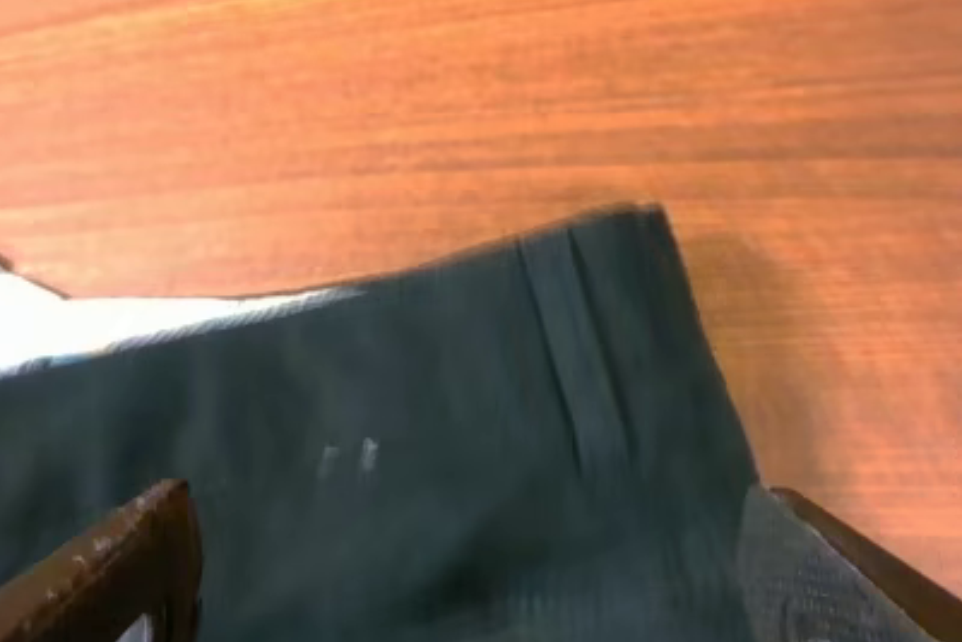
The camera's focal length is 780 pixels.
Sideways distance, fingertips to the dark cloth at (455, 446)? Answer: left: 1.0 cm
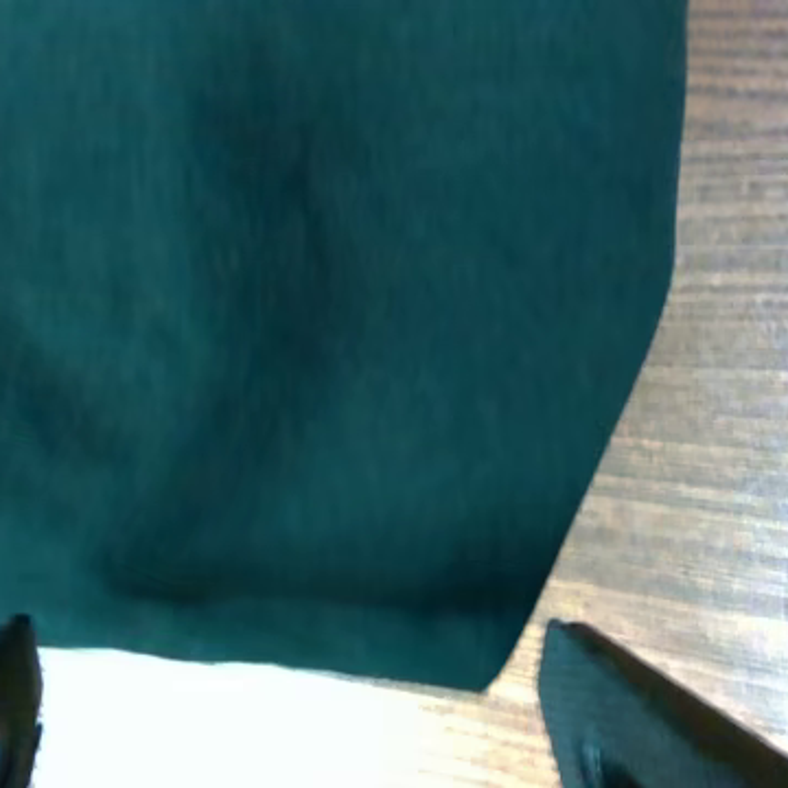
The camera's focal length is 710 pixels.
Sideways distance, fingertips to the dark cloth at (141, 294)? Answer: left: 4.0 cm
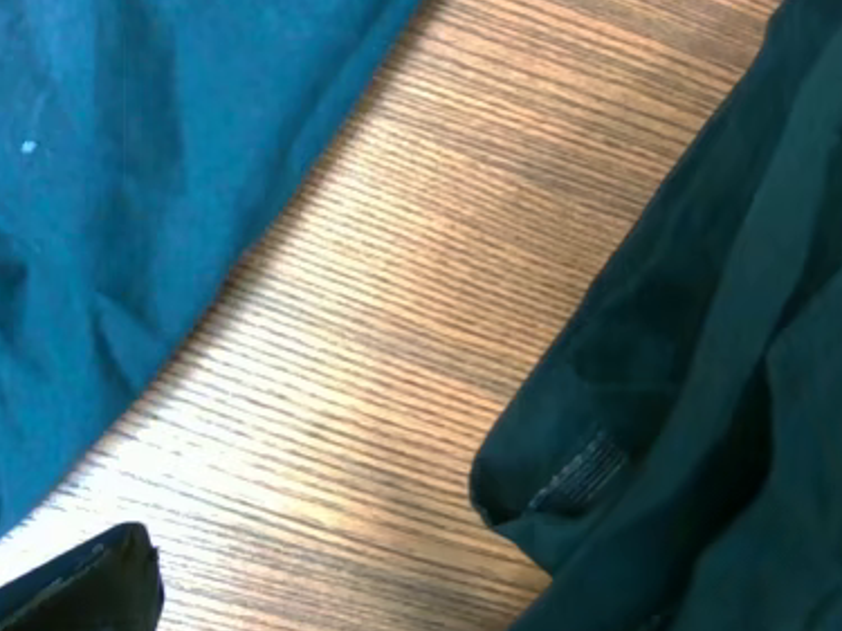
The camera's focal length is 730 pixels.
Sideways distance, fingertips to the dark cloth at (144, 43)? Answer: left: 7.3 cm
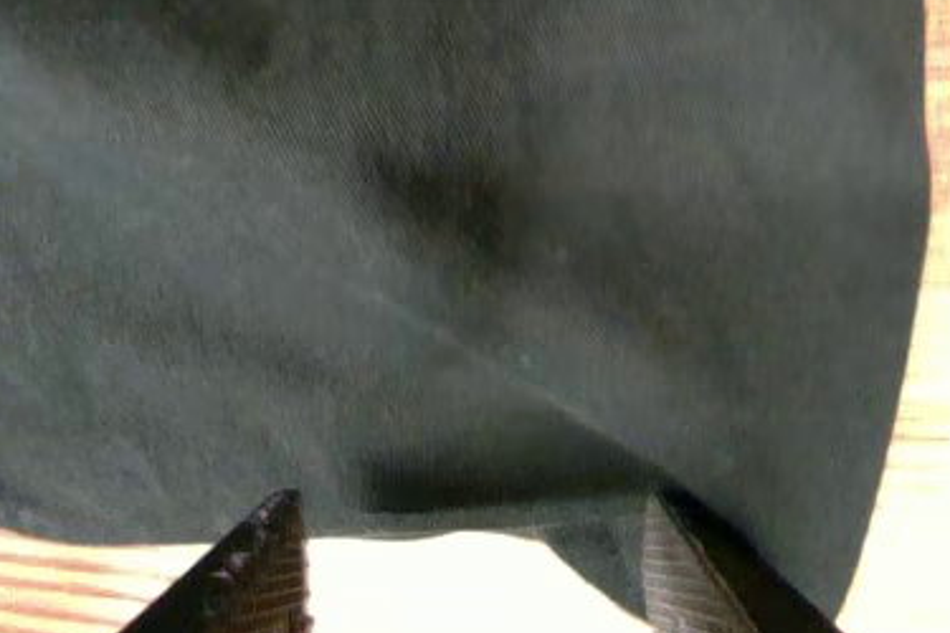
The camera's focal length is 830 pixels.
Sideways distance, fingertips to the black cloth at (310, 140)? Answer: left: 3.3 cm
